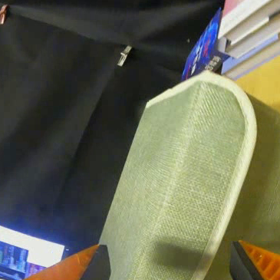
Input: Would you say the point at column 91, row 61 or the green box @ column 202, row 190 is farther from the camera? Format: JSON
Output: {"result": "point at column 91, row 61"}
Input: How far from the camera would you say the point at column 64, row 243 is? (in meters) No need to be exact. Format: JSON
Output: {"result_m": 1.02}
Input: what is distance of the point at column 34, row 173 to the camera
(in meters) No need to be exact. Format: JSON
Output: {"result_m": 1.03}
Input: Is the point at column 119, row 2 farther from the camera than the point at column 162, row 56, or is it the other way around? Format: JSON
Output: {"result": "point at column 162, row 56"}
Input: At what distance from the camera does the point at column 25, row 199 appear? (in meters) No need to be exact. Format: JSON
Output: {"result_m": 1.02}
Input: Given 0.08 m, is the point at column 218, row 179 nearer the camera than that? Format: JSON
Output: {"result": false}
